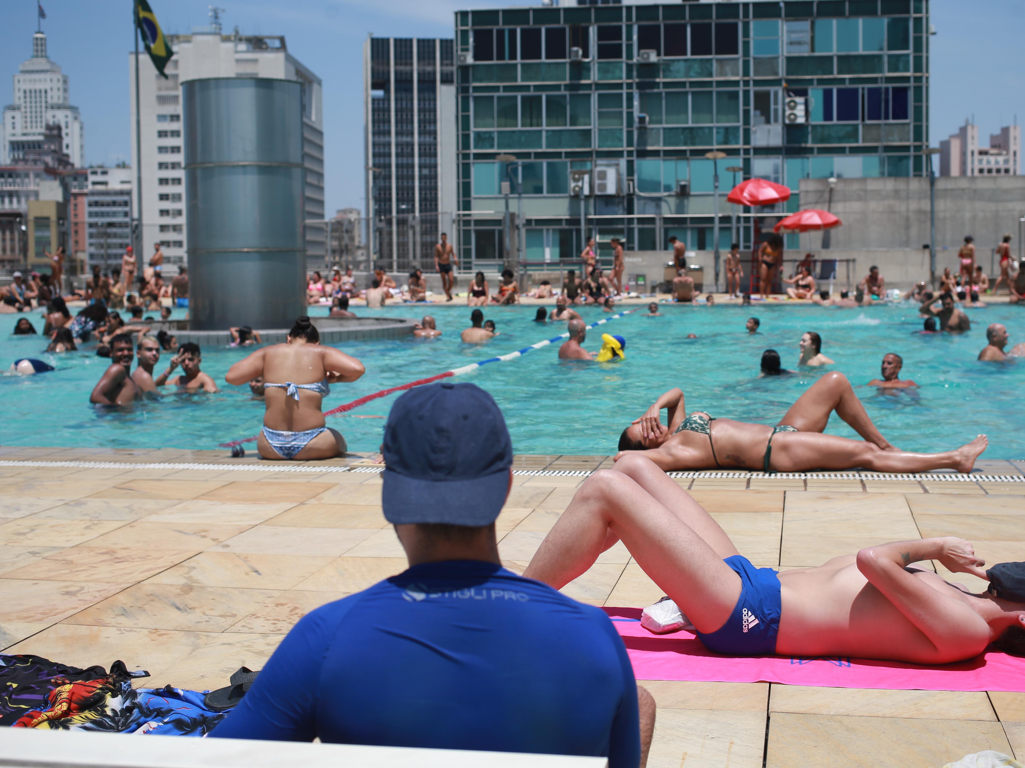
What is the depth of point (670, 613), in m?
3.58
